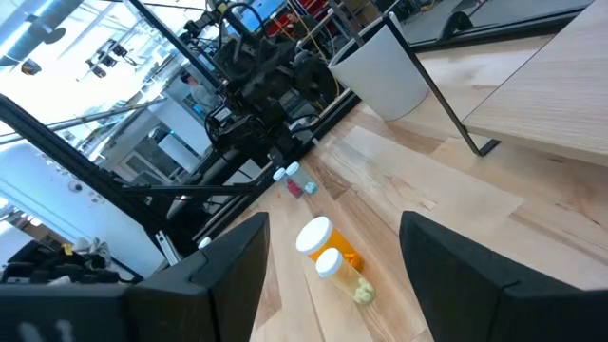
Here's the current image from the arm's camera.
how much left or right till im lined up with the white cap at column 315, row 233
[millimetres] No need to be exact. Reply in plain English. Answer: To line the gripper up with the white cap at column 315, row 233, it needs to move 2 mm to the left.
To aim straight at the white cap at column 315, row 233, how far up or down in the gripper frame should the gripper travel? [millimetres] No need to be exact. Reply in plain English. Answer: Measured in the wrist cam image, the white cap at column 315, row 233's vertical distance from the end effector's aim line is 110 mm down.
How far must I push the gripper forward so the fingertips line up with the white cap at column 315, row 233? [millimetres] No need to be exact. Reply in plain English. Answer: For the fingertips to be even with the white cap at column 315, row 233, the arm must advance 173 mm.
